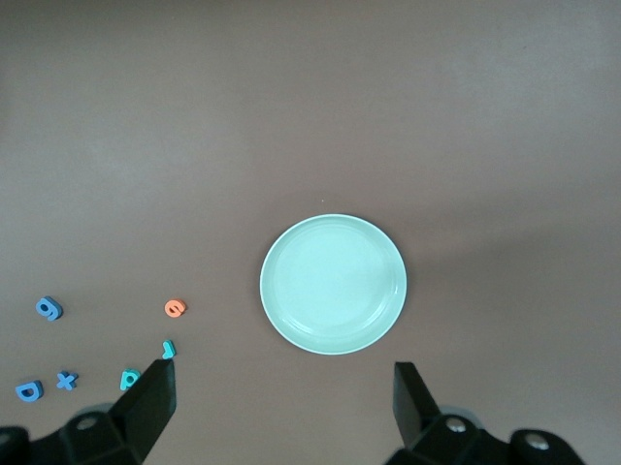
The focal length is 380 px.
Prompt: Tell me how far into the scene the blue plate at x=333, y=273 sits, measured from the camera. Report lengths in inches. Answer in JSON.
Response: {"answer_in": 20.7}

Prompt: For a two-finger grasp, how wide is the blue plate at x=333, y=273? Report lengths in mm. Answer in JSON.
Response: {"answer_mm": 198}

